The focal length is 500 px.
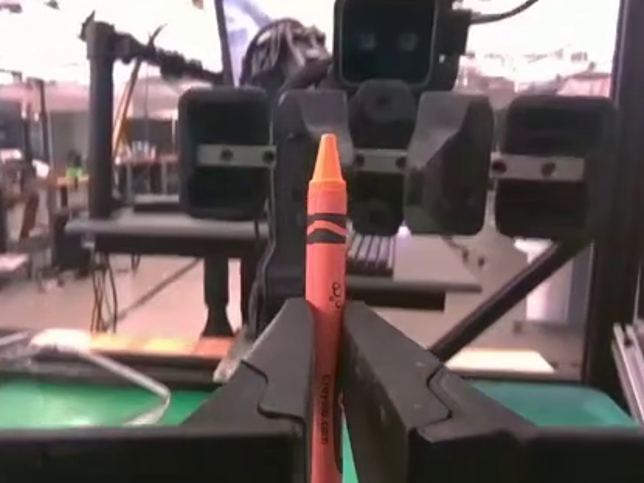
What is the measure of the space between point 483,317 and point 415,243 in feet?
2.159

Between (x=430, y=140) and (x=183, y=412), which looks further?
(x=183, y=412)

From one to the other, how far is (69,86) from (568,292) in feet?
14.516

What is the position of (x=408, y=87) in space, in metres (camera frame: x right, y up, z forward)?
(0.040, 0.072, 0.238)

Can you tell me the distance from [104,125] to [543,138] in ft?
3.024

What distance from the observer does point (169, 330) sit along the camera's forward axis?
294.5cm

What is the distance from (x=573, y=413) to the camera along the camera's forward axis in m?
0.499

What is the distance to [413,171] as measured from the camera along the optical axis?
15.9cm

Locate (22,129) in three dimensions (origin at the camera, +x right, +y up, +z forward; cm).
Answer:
(-233.3, 87.1, 371.2)

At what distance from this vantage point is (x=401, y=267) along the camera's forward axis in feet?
3.234

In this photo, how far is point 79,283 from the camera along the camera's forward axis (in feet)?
12.205

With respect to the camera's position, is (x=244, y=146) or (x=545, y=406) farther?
(x=545, y=406)

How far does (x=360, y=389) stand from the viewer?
0.258ft

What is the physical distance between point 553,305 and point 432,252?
7.825 feet

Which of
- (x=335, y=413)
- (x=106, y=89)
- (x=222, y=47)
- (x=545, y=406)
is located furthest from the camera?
(x=106, y=89)

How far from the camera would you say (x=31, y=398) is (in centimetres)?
55.6

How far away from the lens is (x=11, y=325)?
294.1 centimetres

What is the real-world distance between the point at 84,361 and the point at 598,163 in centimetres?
62.5

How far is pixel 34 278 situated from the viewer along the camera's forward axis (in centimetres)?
378.1

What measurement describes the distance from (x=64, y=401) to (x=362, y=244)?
0.637 meters

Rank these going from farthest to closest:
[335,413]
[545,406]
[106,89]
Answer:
[106,89] > [545,406] > [335,413]

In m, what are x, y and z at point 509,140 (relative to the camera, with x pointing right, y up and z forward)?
(0.081, 0.044, 0.224)

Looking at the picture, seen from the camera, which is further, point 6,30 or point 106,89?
point 6,30
